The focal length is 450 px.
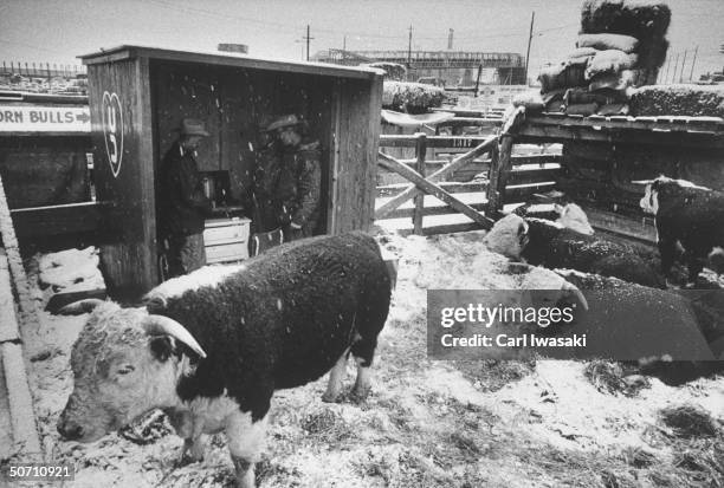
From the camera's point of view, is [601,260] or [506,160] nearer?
[601,260]

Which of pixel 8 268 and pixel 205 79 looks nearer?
pixel 8 268

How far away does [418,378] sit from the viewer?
4.79 metres

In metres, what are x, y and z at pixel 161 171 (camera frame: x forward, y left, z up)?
(5.58, 2.51, 0.90)

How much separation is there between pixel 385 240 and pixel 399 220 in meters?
1.68

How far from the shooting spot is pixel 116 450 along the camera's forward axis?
10.9 ft

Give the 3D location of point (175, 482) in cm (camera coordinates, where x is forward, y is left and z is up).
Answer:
(314, 131, -168)

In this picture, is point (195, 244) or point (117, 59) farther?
point (195, 244)

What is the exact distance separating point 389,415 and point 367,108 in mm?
3990

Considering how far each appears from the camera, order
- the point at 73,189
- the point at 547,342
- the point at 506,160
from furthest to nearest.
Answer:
the point at 506,160, the point at 73,189, the point at 547,342

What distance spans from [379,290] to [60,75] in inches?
1112

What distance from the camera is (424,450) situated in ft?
12.0

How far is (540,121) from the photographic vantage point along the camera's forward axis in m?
10.0

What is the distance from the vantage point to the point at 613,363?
5.09 meters

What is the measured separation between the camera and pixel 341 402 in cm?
422

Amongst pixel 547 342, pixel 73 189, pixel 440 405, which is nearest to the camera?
pixel 440 405

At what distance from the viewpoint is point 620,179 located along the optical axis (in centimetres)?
1011

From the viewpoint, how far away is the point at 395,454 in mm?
3584

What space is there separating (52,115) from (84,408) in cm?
636

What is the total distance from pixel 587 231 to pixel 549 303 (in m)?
4.25

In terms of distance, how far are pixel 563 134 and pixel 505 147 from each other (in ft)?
4.07

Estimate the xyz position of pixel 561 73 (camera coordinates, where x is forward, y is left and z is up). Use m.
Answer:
(9.90, -4.42, 3.78)

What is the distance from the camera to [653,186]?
26.9 feet
